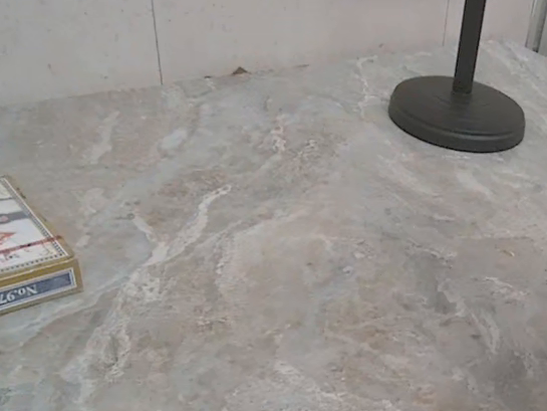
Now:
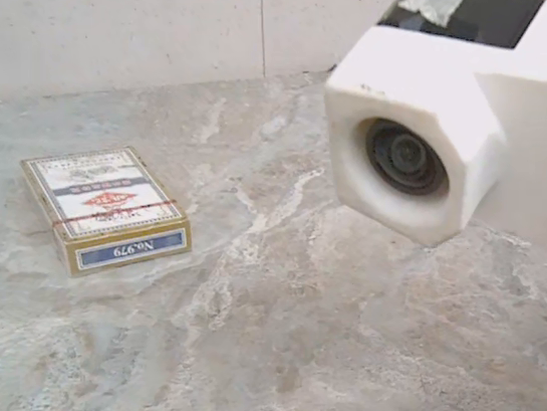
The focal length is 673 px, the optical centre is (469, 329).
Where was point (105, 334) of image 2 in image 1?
out of view
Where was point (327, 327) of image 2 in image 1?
[239, 368]
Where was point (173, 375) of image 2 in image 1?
out of view
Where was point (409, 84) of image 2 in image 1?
moved
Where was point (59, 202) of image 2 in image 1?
out of view
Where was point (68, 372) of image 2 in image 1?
out of view
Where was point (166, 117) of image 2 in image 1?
[49, 136]
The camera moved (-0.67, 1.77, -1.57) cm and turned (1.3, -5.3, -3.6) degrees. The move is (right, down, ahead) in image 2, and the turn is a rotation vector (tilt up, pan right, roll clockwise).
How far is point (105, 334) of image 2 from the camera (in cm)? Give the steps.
In image 1: out of view, so can't triangulate
Depth ~ 28.6 cm
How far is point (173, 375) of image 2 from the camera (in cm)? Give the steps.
In image 1: out of view, so can't triangulate
Depth ~ 27.6 cm
